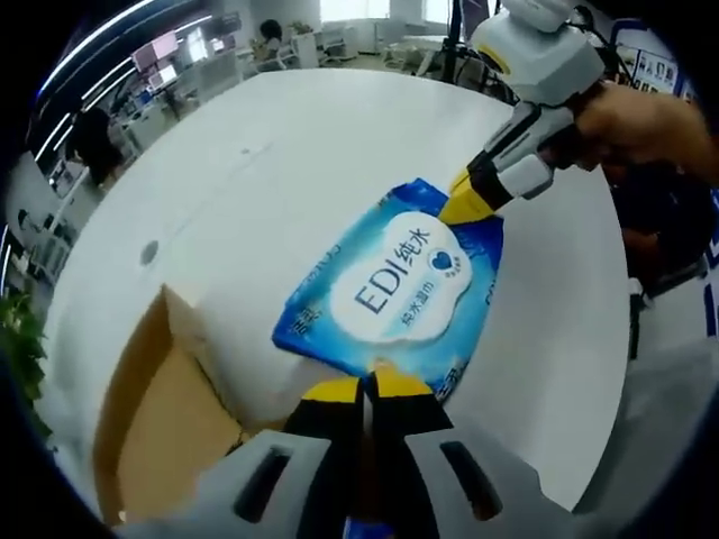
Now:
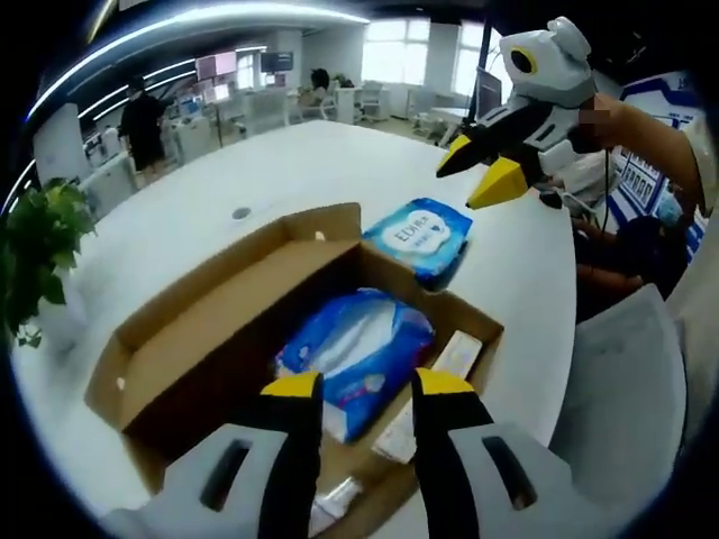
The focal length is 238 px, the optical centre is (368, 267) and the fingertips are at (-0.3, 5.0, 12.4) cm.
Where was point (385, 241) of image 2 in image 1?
[338, 319]
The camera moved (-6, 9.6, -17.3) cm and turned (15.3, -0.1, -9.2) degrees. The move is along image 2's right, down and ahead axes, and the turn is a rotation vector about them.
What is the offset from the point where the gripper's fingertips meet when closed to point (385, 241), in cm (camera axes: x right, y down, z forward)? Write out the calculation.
In image 1: (338, 319)
Lens distortion: small
With the camera's turn undone = (338, 319) rotated by (-15.3, 0.1, 9.2) degrees = (321, 385)
Shift in y = 385 − 241 = 144 px
Pixels from centre = 385 − 267 = 118 px
Depth = (focal length × move down − pixels from centre × move ahead) ÷ shift = (238 × 9.6 − 118 × (-17.3)) ÷ 144 = (2284.8 − (-2041.4)) ÷ 144 = 4326.2 ÷ 144 = 30.0 cm
Right of the camera ≈ 2.3 cm
Down from the camera ≈ -3.2 cm
From the fingertips = (right, down, depth) − fingertips = (2.3, -3.2, 30.0) − (-0.3, 5.0, 12.4) = (2.6, -8.2, 17.6) cm
Between the fingers? no
